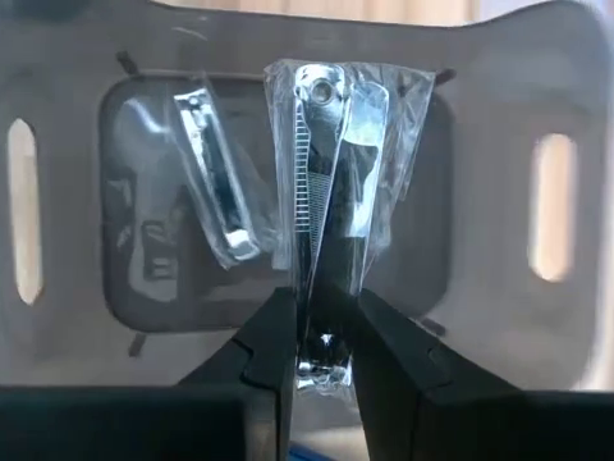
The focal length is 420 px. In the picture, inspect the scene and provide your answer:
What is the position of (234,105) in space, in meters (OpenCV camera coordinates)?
(-0.034, -0.058, 0.190)

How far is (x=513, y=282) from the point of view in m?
0.181

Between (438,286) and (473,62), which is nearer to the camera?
(473,62)

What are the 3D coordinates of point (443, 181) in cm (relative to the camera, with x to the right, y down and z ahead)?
(7.0, -2.5, 21.8)

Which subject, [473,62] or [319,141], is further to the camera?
[473,62]

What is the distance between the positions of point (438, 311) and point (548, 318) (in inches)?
2.19

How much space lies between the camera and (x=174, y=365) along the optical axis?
0.199 metres

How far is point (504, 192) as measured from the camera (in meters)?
0.181

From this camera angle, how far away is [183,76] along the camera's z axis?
0.605ft

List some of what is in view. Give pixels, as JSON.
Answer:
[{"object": "clear wrapper", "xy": [324, 167]}]

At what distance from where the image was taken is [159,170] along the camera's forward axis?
0.617ft

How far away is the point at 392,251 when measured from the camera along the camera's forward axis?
22.1cm

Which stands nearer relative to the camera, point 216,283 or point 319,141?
point 319,141

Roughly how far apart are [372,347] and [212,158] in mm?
136

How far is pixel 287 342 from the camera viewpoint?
0.074m

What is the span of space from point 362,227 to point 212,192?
0.111m

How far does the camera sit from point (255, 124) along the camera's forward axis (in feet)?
0.634

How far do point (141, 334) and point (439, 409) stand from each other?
170mm
